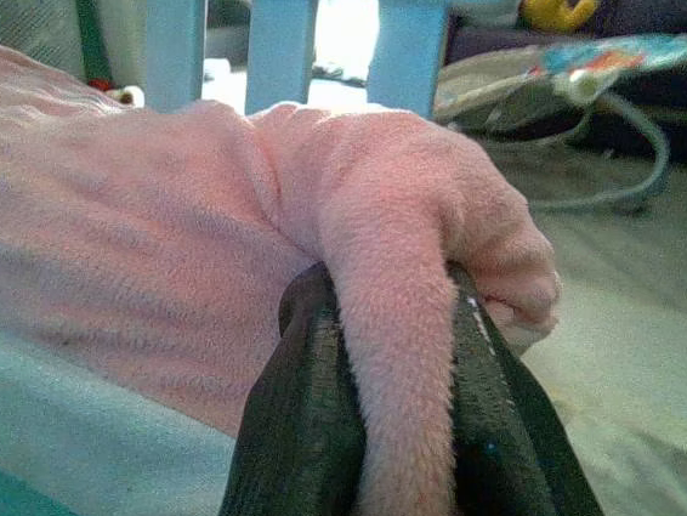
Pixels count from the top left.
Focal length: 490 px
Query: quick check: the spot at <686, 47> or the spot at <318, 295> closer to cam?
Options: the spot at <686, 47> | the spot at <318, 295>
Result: the spot at <318, 295>
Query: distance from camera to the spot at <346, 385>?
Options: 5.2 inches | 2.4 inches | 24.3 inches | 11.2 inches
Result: 2.4 inches
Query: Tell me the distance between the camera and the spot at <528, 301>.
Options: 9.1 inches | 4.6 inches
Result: 4.6 inches
